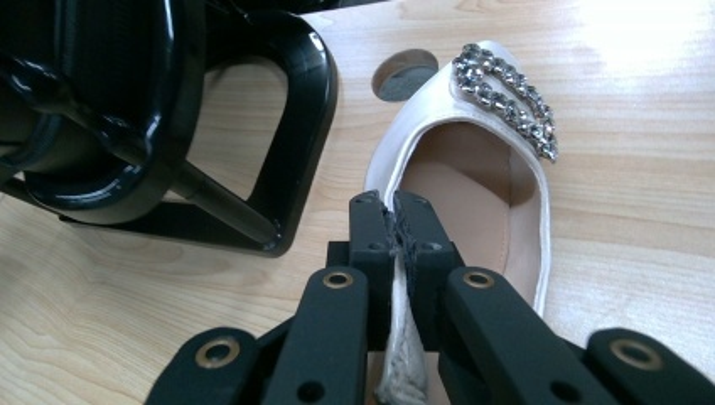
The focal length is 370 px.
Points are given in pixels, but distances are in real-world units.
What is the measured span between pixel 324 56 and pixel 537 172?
0.661 ft

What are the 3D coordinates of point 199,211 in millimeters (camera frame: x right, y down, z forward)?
(-116, 7, 271)

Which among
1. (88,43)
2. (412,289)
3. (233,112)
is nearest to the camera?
(412,289)

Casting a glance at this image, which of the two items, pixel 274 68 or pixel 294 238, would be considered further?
pixel 274 68

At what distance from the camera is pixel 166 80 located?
15.1 cm

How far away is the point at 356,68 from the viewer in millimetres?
290

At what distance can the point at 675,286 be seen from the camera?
15.0cm

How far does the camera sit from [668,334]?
14.4 cm

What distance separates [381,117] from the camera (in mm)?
256

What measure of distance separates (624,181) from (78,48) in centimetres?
24.3

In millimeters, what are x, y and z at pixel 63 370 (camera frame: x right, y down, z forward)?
(-218, 125, 270)

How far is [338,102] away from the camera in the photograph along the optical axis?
28.1 cm

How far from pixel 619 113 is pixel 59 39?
255 mm

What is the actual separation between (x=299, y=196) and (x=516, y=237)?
0.14m

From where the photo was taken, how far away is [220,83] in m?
0.36

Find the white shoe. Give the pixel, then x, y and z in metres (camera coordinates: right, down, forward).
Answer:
(471, 181), at (0.055, -0.010, 0.176)

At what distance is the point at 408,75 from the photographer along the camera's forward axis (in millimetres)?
275

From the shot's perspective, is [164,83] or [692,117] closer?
[164,83]
